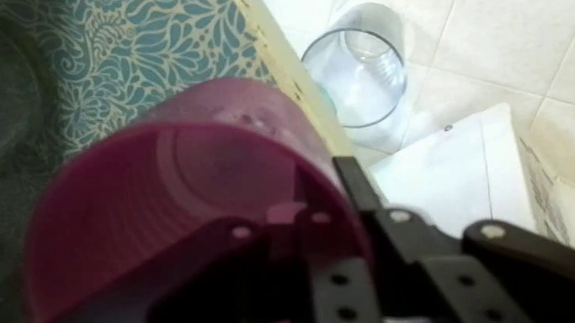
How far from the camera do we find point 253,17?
0.22 metres

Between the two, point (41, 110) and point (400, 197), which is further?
point (400, 197)

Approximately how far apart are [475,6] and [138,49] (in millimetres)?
402

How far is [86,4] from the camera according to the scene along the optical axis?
233 mm

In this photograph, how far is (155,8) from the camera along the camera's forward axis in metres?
0.23

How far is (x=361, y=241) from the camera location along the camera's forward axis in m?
0.12

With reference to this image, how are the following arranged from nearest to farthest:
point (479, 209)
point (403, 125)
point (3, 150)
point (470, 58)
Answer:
point (3, 150) → point (479, 209) → point (470, 58) → point (403, 125)

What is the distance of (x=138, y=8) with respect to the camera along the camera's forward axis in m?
0.23

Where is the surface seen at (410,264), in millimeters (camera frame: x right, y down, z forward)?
(23, 19, 111)

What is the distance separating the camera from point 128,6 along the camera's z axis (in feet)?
0.75

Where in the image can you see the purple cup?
[186,161]

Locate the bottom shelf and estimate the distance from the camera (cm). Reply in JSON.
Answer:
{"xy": [155, 0], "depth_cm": 22.5}

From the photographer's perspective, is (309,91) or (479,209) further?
(479,209)

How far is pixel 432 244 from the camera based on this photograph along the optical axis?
123 mm

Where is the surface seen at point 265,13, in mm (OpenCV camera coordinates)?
(-10, -62, 234)

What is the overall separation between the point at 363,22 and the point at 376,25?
12 mm

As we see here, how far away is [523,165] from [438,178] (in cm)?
7.7

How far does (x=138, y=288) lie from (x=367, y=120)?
0.54 meters

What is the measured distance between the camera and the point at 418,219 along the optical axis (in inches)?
5.27
